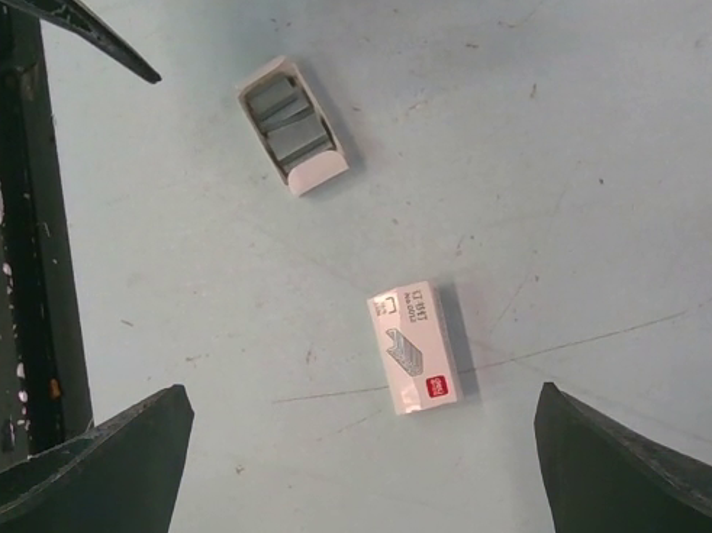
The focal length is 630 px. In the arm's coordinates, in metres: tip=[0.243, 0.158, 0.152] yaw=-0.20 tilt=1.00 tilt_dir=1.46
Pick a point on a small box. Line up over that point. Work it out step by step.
Small box: at (405, 312)
Where the gripper would land: (398, 401)
Gap right in the image ≈ 0.002 m
Gap up in the image ≈ 0.038 m
Image right, in the arm's axes = (cos(yaw), sin(yaw)) = (cos(-0.20), sin(-0.20)) = (0.980, -0.199)
Image up, in the arm's axes = (-sin(yaw), cos(yaw)) = (0.199, 0.980)
Move = gap right · image right + gap up · image up = 0.002 · (0.980, -0.199) + 0.038 · (0.199, 0.980) = (0.010, 0.037) m
Target = tip + move = (0.243, 0.158) + (0.010, 0.037) = (0.253, 0.195) m
Length of the move = √(0.010² + 0.037²) = 0.038 m
Lined up to begin with (within 0.02 m)? 0.038 ≥ 0.02, so no
